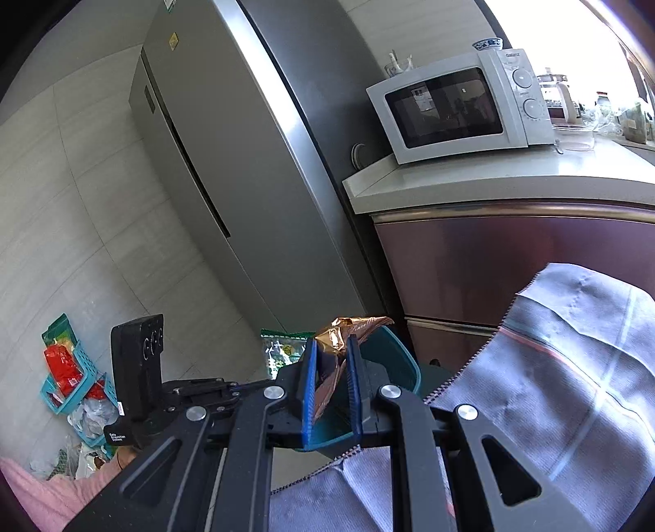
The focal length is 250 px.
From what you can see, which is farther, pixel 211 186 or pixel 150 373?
pixel 211 186

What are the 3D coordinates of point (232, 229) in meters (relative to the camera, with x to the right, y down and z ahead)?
(-0.335, -0.187, 0.815)

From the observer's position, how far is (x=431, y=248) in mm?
513

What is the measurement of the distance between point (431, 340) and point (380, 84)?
0.74m

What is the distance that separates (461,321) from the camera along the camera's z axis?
58.2cm

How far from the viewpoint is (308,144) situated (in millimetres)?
487

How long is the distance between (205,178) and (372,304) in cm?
67.0

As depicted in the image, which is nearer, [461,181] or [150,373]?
[150,373]

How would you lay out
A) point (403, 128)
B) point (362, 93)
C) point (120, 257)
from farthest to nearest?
1. point (120, 257)
2. point (362, 93)
3. point (403, 128)

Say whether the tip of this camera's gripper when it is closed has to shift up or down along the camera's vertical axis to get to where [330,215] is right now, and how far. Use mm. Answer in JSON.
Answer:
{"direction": "up", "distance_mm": 189}

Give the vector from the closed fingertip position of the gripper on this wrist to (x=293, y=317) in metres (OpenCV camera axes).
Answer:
(-0.140, 0.094, 0.828)

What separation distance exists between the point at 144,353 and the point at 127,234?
1.19m

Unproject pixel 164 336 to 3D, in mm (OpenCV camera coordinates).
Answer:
(-862, 276, 1094)

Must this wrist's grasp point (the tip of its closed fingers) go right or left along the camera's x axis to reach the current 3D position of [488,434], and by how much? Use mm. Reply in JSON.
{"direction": "right", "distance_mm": 45}

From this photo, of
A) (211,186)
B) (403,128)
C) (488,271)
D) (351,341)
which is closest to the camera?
(351,341)

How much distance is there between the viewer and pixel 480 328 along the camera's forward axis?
21.71 inches

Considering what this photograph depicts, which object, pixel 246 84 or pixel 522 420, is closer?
pixel 522 420

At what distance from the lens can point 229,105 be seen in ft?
1.48

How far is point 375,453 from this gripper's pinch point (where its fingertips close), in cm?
11.8

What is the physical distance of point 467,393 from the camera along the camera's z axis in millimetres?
178

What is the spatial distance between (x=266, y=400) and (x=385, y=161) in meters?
0.70

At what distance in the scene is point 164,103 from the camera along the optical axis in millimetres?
578

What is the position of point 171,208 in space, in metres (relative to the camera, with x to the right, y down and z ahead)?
(-0.817, -0.387, 1.077)

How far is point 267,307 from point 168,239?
64.8 cm

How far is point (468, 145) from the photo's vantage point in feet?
1.55

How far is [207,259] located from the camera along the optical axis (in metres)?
1.20

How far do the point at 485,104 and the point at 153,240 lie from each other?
1.42m
